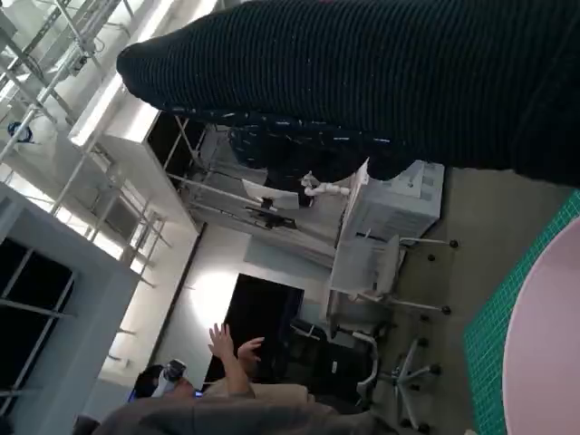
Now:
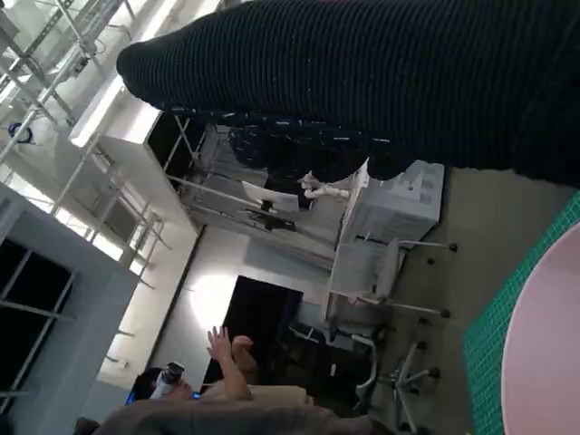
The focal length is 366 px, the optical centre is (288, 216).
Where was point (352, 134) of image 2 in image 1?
on the gripper
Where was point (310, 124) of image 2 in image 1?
on the gripper
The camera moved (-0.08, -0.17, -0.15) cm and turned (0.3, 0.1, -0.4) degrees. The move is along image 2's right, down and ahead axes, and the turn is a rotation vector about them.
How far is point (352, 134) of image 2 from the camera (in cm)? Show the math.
In image 1: it moves with the camera, so can't triangulate
Depth by eye: about 7.8 cm
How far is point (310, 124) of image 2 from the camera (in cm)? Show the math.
In image 1: it moves with the camera, so can't triangulate
Depth by eye: about 8.1 cm
